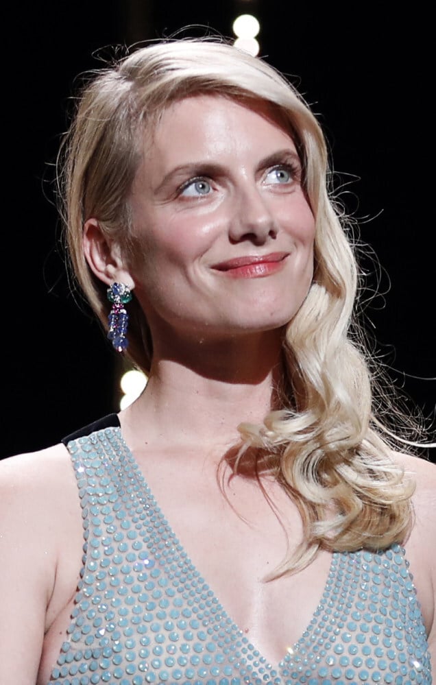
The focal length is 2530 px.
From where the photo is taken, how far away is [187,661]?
3590mm

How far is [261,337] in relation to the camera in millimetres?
4105

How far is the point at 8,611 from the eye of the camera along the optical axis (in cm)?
365

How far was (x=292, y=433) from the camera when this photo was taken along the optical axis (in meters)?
4.00

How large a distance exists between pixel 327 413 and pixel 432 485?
0.23 m

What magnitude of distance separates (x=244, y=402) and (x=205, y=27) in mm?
1334

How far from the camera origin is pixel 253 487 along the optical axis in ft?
13.2

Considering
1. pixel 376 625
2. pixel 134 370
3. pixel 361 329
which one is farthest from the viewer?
pixel 134 370

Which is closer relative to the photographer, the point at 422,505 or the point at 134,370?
the point at 422,505

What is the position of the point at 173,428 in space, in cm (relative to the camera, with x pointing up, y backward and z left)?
(-14, -407, 7)

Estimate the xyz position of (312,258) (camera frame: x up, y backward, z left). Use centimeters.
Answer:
(13, -409, -15)

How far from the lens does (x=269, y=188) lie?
3.99 meters

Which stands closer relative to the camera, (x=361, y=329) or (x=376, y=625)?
(x=376, y=625)

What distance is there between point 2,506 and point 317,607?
19.5 inches

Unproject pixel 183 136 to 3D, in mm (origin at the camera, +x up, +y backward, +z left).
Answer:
(321, -3955, 54)

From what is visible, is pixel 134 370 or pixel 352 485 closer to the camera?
pixel 352 485

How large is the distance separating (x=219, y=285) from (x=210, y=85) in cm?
35

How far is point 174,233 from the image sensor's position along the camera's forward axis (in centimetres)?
390

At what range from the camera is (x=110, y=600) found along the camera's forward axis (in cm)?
370

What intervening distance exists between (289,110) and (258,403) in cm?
48

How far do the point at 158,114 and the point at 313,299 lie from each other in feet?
1.36

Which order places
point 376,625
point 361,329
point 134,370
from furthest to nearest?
point 134,370, point 361,329, point 376,625

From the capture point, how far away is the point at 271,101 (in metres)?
4.08
